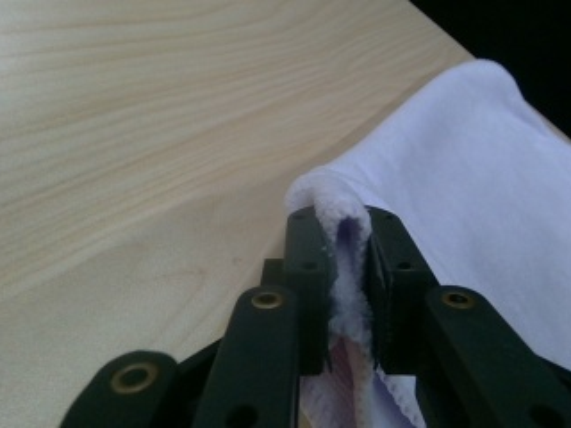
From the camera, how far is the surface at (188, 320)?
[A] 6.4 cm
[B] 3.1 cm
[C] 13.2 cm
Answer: [C] 13.2 cm
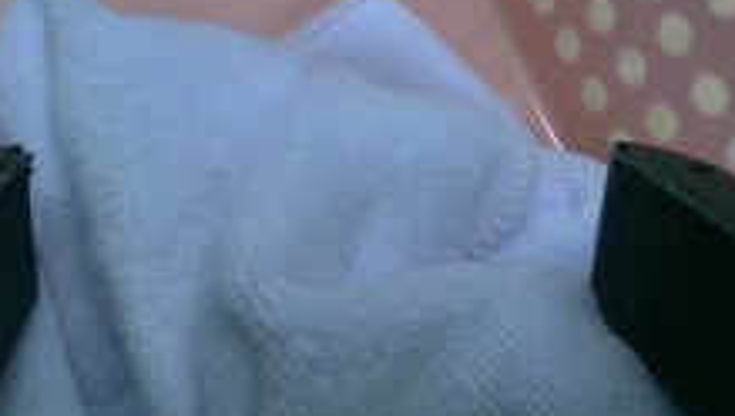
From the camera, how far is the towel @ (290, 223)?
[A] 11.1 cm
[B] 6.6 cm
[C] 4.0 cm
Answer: [A] 11.1 cm
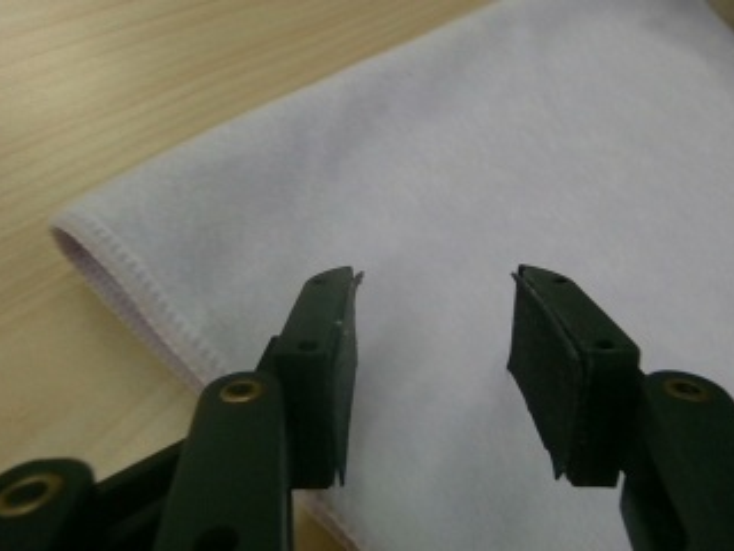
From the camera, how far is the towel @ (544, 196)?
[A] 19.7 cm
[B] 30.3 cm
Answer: [A] 19.7 cm
